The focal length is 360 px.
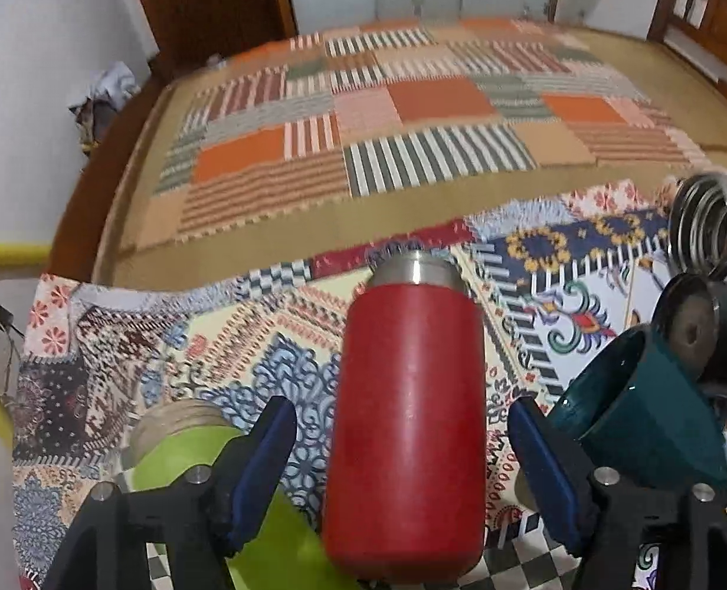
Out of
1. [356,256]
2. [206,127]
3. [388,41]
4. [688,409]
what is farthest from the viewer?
[388,41]

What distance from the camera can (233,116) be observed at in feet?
2.194

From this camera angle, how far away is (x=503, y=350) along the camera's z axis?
0.172 metres

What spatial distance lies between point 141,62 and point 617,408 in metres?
2.682

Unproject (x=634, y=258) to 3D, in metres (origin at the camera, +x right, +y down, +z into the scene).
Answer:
(0.174, -0.026, 0.187)

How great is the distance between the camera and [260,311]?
207mm

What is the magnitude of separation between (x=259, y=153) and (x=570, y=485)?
0.634 metres

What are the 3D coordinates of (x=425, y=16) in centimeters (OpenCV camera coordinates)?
(22.6, -119.4, 119.7)

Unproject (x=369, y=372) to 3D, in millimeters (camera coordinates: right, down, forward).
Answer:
(2, 26, 122)

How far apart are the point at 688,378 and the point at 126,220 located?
0.750 metres

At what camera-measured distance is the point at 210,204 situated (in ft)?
1.742

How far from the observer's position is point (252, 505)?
76 millimetres

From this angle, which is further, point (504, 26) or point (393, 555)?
point (504, 26)

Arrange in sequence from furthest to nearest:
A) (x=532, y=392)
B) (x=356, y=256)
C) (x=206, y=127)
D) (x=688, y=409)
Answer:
1. (x=206, y=127)
2. (x=356, y=256)
3. (x=532, y=392)
4. (x=688, y=409)

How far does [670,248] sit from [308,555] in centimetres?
26.9

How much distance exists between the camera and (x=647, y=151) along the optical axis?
1.620ft

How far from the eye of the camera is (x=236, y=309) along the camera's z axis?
0.212 m

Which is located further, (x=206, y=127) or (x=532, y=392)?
(x=206, y=127)

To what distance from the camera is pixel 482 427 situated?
11.8 centimetres

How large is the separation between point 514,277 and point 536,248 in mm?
28

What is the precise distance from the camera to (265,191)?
0.525 meters

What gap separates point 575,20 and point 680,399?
2.194 metres

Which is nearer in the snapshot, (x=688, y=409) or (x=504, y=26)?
(x=688, y=409)
